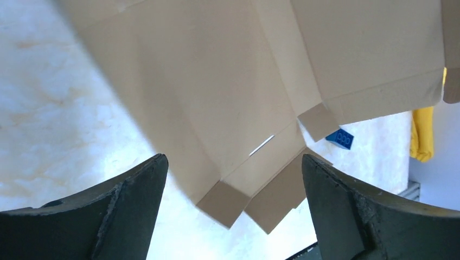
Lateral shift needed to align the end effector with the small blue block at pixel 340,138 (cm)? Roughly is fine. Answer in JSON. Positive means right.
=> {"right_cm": 22}
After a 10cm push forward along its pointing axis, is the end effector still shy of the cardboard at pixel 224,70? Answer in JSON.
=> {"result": true}
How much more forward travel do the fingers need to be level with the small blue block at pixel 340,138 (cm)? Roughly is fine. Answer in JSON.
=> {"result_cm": 22}
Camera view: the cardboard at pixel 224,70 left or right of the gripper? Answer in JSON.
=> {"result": "left"}
